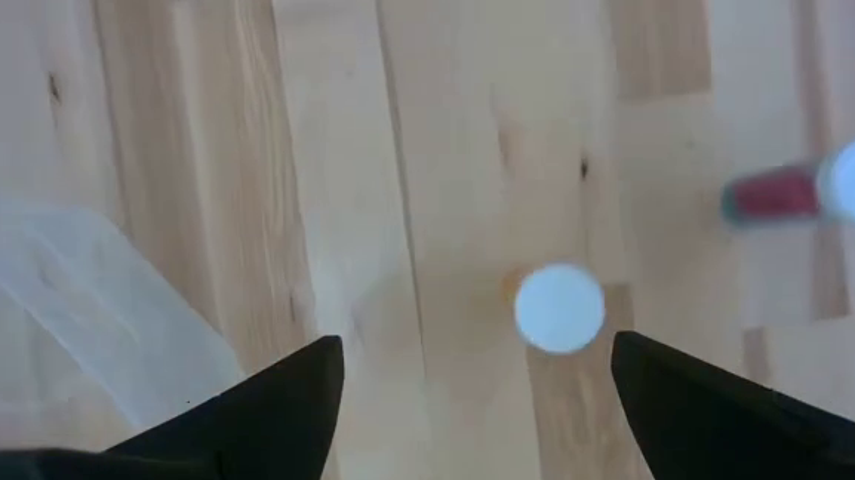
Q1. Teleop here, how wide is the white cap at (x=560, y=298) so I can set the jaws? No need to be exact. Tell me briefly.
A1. The true width of the white cap at (x=560, y=298) is 25 millimeters.

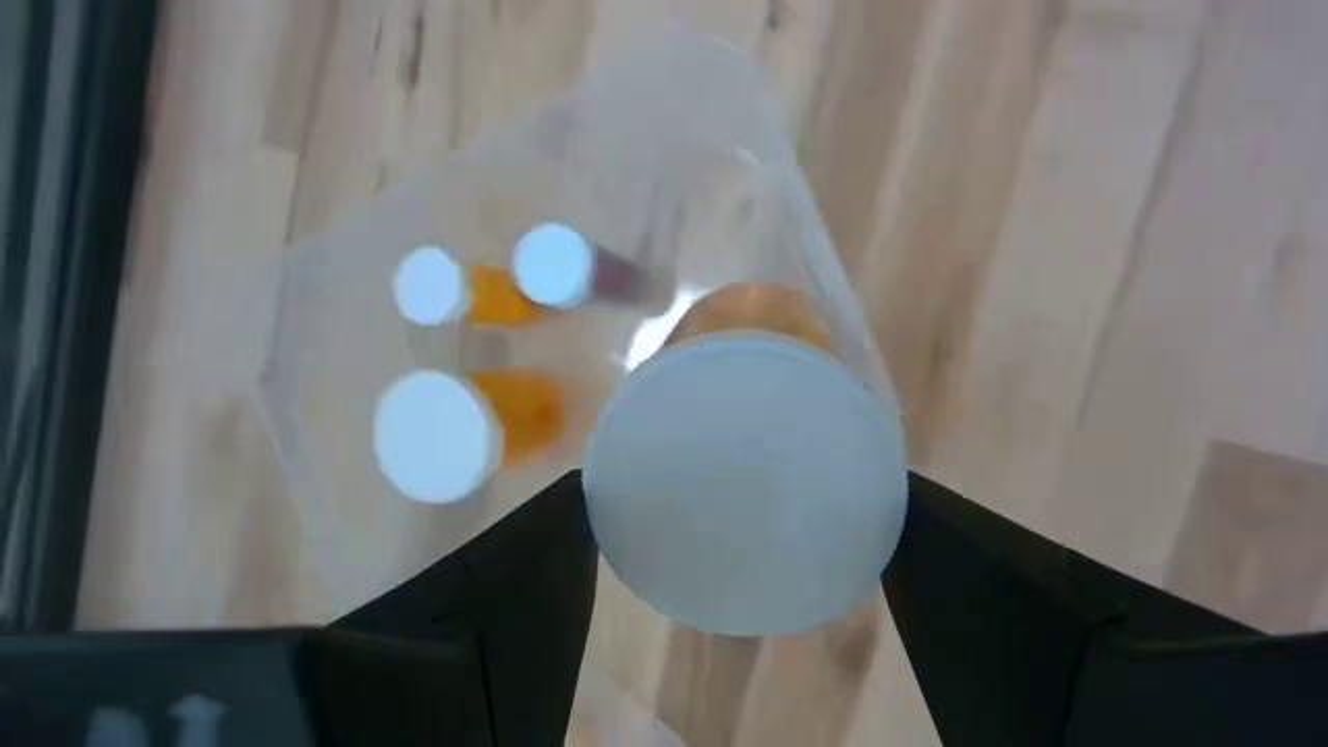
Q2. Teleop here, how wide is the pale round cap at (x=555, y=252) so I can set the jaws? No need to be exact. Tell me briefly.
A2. The true width of the pale round cap at (x=555, y=252) is 26 millimeters.

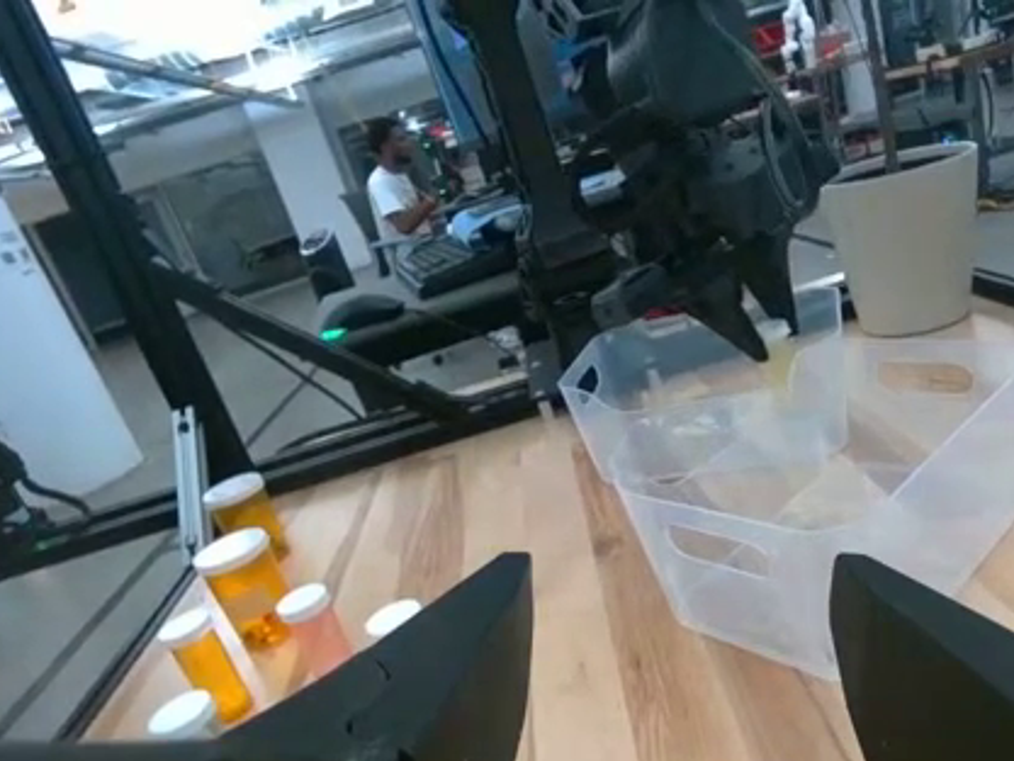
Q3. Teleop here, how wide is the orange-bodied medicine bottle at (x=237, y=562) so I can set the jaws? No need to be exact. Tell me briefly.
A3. The true width of the orange-bodied medicine bottle at (x=237, y=562) is 39 millimeters.

